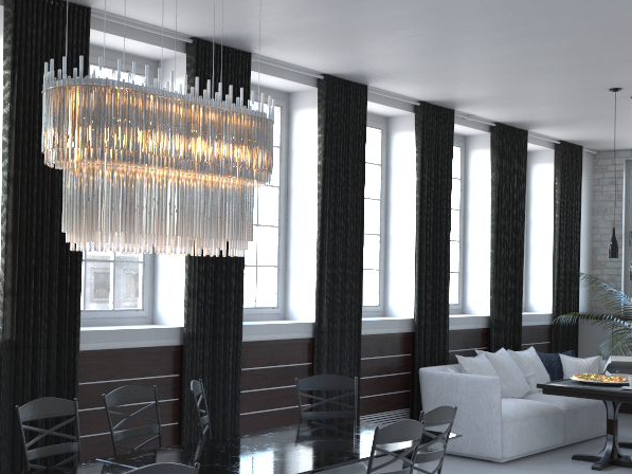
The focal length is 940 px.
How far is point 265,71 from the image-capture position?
750cm

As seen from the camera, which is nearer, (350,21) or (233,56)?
(350,21)

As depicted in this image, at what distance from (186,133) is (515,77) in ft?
15.5

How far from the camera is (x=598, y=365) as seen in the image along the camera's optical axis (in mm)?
10202

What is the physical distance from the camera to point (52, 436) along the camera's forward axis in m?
5.75

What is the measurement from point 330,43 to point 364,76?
3.81 feet

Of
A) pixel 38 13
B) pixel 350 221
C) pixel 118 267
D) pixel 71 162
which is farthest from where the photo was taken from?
pixel 350 221

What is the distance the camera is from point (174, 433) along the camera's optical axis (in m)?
6.65

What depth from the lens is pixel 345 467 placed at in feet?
18.8

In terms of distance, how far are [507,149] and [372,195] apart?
206 cm

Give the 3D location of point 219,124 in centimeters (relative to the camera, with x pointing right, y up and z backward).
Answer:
(-43, 50, -418)

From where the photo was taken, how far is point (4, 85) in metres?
5.54

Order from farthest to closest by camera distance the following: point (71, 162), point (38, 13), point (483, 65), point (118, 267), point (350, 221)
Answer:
point (350, 221), point (483, 65), point (118, 267), point (38, 13), point (71, 162)

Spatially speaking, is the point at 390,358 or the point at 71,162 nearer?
the point at 71,162

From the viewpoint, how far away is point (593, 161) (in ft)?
41.4

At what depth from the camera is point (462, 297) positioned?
1058 centimetres

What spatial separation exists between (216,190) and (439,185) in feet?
17.8

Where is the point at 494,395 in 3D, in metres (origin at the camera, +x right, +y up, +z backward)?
(1.53, -1.37, -8.20)

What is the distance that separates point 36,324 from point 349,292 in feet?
10.8

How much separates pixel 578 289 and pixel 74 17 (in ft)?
26.4

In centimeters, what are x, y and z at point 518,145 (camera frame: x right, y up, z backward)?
(225, 102, -1075)

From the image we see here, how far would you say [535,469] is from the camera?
8.08m

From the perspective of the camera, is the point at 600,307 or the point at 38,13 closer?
the point at 38,13
